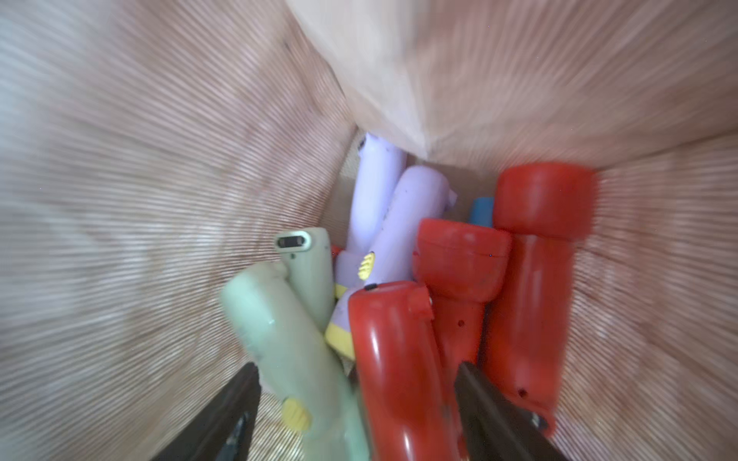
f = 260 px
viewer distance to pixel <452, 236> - 11.9 cm
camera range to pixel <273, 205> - 16.7 cm
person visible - no
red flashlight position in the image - <396, 359>
